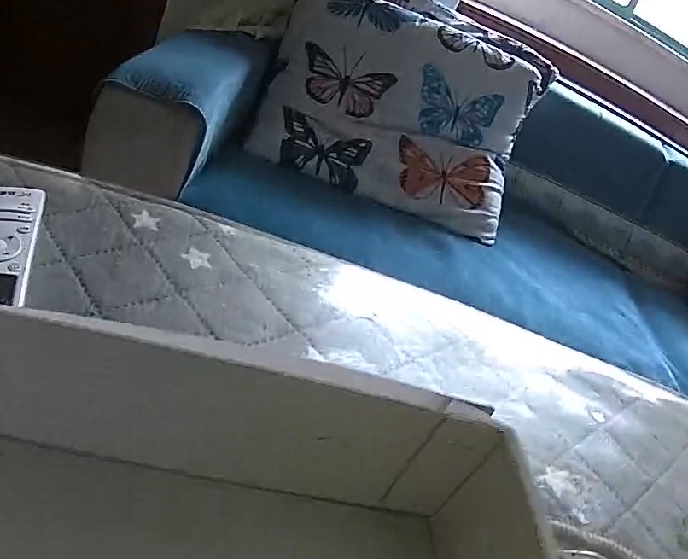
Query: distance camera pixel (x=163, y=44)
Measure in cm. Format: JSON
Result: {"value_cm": 120}
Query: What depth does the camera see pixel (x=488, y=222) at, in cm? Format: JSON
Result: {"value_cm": 145}
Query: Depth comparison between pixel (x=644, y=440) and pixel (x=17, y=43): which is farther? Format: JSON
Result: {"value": "pixel (x=17, y=43)"}
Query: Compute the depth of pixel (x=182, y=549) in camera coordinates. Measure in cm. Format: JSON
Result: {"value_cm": 23}
